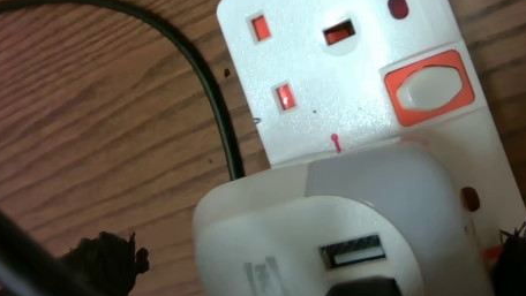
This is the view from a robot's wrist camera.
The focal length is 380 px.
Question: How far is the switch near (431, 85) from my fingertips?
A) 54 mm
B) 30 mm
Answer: A

